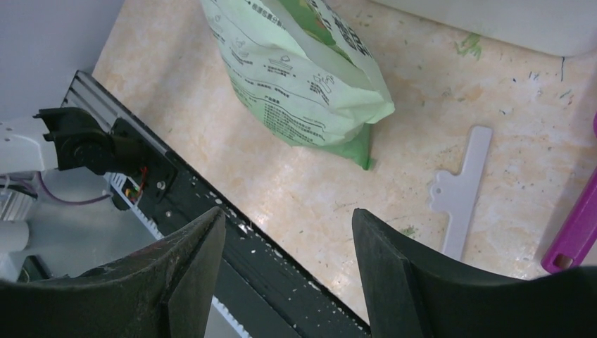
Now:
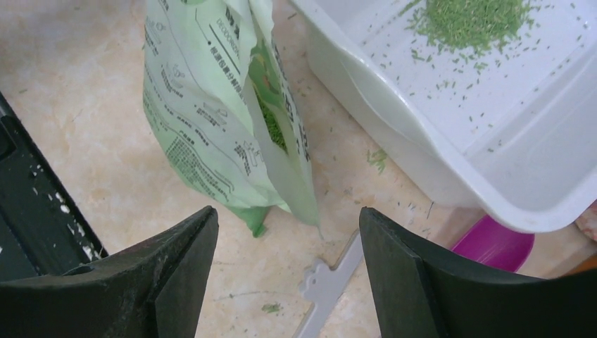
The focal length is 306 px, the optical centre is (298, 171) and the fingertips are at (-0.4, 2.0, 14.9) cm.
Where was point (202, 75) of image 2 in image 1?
[256, 33]
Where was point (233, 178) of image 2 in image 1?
[320, 116]
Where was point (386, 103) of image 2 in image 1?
out of view
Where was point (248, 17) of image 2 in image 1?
out of view
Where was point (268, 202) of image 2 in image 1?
[355, 121]
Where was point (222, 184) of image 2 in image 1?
[315, 127]
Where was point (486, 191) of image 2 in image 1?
out of view
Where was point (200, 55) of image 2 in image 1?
[247, 16]
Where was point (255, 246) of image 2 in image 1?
[370, 180]
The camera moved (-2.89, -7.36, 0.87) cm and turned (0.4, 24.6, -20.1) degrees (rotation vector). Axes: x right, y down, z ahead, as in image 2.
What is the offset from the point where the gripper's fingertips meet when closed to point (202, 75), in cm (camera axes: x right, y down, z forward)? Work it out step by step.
In image 1: (256, 33)
Lens distortion: small
Without the rotation = (256, 33) rotated by (-0.4, -24.6, 20.1) degrees = (169, -13)
Shift in y = -13 - 75 = -88 px
Pixels from centre = -13 - 171 = -184 px
Depth = (focal length × move down - pixels from centre × move ahead) / shift = (306 × (-7.36) - (-184) × 0.87) / (-88) = (-2252.16 - (-160.08)) / (-88) = -2092.08 / (-88) = 23.8 cm
Right of the camera = (x - centre x) × depth / focal length = (202 - 298) × 23.8 / 306 = -7.5 cm
Down from the camera = (y - centre y) × depth / focal length = (75 - 171) × 23.8 / 306 = -7.5 cm
Offset = (right, down, depth) - fingertips = (-7.5, -7.5, 23.8) - (-0.4, 2.0, 14.9) = (-7.1, -9.5, 8.9) cm
Between the fingers? no
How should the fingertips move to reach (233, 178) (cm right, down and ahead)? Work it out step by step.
In image 1: (320, 116)
Lens distortion: small
Without the rotation = (320, 116) rotated by (-0.4, -24.6, 20.1) degrees = (206, 103)
Shift in y = 103 - 178 = -75 px
Pixels from centre = 103 - 171 = -68 px
Depth = (focal length × move down - pixels from centre × move ahead) / shift = (306 × (-7.36) - (-68) × 0.87) / (-75) = (-2252.16 - (-59.16)) / (-75) = -2193 / (-75) = 29.2 cm
Right of the camera = (x - centre x) × depth / focal length = (233 - 298) × 29.2 / 306 = -6.2 cm
Down from the camera = (y - centre y) × depth / focal length = (178 - 171) × 29.2 / 306 = 0.7 cm
Offset = (right, down, depth) - fingertips = (-6.2, 0.7, 29.2) - (-0.4, 2.0, 14.9) = (-5.8, -1.3, 14.3) cm
Between the fingers? no
